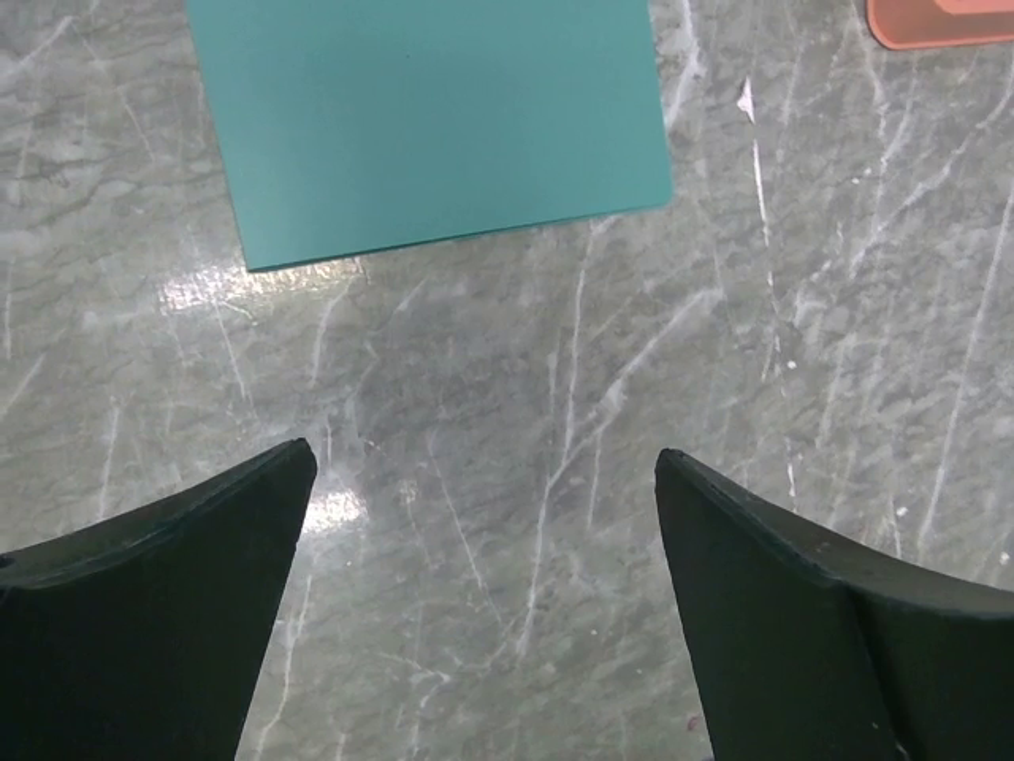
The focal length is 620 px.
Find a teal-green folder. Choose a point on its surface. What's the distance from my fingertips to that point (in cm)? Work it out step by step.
Where the fingertips would meet: at (480, 458), depth ~ 14.9 cm
Teal-green folder: at (382, 122), depth ~ 31.5 cm
Ahead = object depth - fingertip depth = 31.5 - 14.9 = 16.6 cm
Right of the fingertips ~ -5.6 cm
Down from the fingertips ~ -15.1 cm
Straight-line distance = sqrt(ahead**2 + right**2 + down**2) = sqrt(16.6**2 + (-5.6)**2 + (-15.1)**2) = 23.1 cm
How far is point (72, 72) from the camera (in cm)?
28.2
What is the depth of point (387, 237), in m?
0.322
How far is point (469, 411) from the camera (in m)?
0.346
